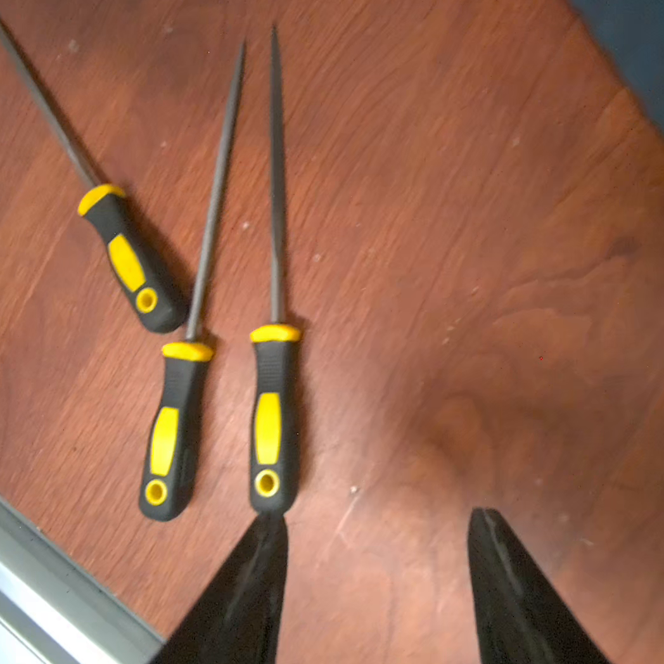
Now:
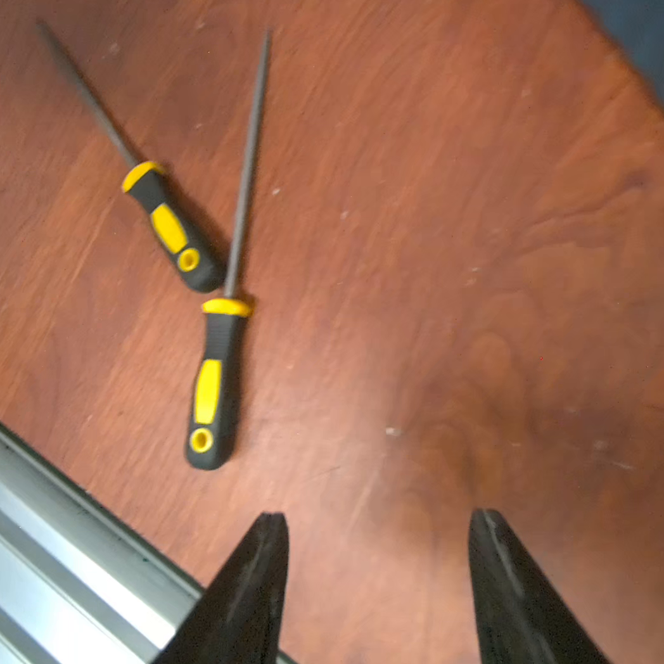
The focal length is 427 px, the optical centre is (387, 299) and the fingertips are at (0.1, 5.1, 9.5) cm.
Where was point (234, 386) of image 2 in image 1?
[193, 433]
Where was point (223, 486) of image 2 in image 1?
[180, 533]
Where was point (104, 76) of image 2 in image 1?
[60, 78]
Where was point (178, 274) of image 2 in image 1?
[136, 314]
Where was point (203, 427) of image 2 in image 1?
[158, 478]
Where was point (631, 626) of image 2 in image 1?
out of view
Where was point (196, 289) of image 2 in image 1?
[154, 331]
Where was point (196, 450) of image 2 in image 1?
[151, 502]
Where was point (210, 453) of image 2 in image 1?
[165, 506]
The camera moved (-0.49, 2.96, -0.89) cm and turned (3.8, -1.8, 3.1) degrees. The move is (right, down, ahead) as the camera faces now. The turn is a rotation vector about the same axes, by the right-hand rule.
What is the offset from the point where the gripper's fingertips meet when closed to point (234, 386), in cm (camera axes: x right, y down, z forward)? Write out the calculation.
Same point in image 1: (193, 433)
Lens distortion: small
Without the rotation = (193, 433) rotated by (-3.8, 1.8, -3.1) degrees = (213, 473)
Parallax in y = 473 − 386 = 87 px
Pixels from centre = 473 − 299 = 174 px
Depth = (focal length × move down − pixels from centre × move ahead) ÷ parallax = (427 × 2.96 − 174 × (-0.89)) ÷ 87 = (1263.92 − (-154.86)) ÷ 87 = 1418.78 ÷ 87 = 16.3 cm
Right of the camera ≈ -5.8 cm
Down from the camera ≈ 3.1 cm
From the fingertips = (right, down, depth) − fingertips = (-5.8, 3.1, 16.3) − (0.1, 5.1, 9.5) = (-5.9, -2.0, 6.8) cm
Would the fingertips close on that exact spot? no
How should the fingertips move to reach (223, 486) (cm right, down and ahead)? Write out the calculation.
Same point in image 1: (180, 533)
Lens distortion: small
Without the rotation = (180, 533) rotated by (-3.8, 1.8, -3.1) degrees = (202, 578)
Parallax in y = 578 − 486 = 92 px
Pixels from centre = 578 − 299 = 279 px
Depth = (focal length × move down − pixels from centre × move ahead) ÷ parallax = (427 × 2.96 − 279 × (-0.89)) ÷ 92 = (1263.92 − (-248.31)) ÷ 92 = 1512.23 ÷ 92 = 16.4 cm
Right of the camera ≈ -6.3 cm
Down from the camera ≈ 6.7 cm
From the fingertips = (right, down, depth) − fingertips = (-6.3, 6.7, 16.4) − (0.1, 5.1, 9.5) = (-6.4, 1.6, 6.9) cm
Would the fingertips close on that exact spot? no
